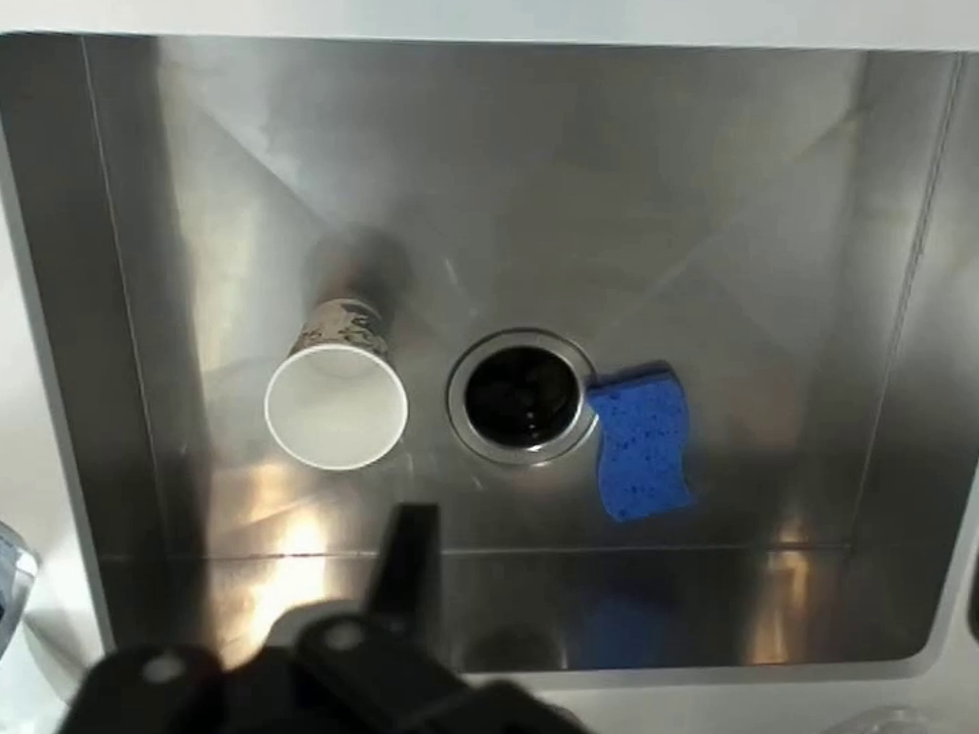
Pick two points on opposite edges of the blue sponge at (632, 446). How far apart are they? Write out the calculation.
Actual span ≈ 6.5 cm
Edge pixels: (602, 450), (686, 439)
Span in the image = √((686 − 602)² + (450 − 439)²) = 85 px
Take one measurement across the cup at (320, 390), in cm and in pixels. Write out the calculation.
Actual span ≈ 8.4 cm
Edge pixels: (263, 409), (392, 368)
Span in the image = √((392 − 263)² + (409 − 368)²) = 135 px
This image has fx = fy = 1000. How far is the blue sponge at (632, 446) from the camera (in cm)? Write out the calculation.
Depth = focal length × actual span / span in the image = 1000 × 6.5 / 85 = 76.5 cm
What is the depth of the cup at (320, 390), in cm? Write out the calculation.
Depth = focal length × actual span / span in the image = 1000 × 8.4 / 135 = 62.2 cm
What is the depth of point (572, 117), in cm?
65.9
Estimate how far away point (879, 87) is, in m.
0.66
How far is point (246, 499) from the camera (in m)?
0.78
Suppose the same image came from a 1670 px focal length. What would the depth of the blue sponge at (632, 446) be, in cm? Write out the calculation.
Depth = focal length × actual span / span in the image = 1670 × 6.5 / 85 = 127.7 cm
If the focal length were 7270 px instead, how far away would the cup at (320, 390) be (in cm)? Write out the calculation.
Depth = focal length × actual span / span in the image = 7270 × 8.4 / 135 = 452.4 cm
